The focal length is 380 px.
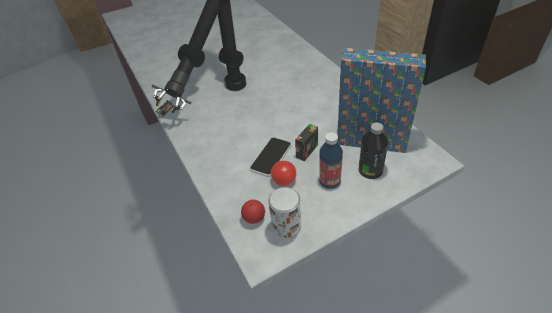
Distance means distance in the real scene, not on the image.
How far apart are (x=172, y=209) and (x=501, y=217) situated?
1579 millimetres

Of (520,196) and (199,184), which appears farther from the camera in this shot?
(520,196)

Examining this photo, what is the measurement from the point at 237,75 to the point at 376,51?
0.550m

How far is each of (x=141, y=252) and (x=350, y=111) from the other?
1.223m

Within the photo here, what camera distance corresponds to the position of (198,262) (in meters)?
1.705

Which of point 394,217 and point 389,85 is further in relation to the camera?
point 394,217

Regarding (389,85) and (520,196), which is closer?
(389,85)

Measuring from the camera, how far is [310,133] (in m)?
1.075

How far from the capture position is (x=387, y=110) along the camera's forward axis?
3.297ft

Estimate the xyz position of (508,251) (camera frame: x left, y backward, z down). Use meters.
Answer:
(-1.016, -1.610, 0.413)

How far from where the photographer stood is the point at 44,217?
1956mm

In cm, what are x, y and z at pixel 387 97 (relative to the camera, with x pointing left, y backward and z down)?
(-28.9, -97.5, -15.4)

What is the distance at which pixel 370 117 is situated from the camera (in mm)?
1036

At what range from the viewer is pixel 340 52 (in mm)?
2820

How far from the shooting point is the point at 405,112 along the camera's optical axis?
99.2 cm

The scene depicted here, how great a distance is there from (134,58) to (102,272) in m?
0.926

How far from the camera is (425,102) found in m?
2.350
